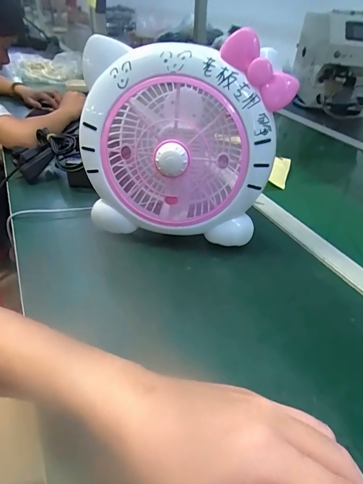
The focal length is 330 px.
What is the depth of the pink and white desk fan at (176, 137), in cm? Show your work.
Endpoints: (85, 82), (298, 82)
Physical size ≈ 30.5 cm
Size in pixels = 298 - 85 = 213 px
Distance from the camera = focal length * physical size / size in pixels = 330 * 30.5 / 213 = 47.3 cm
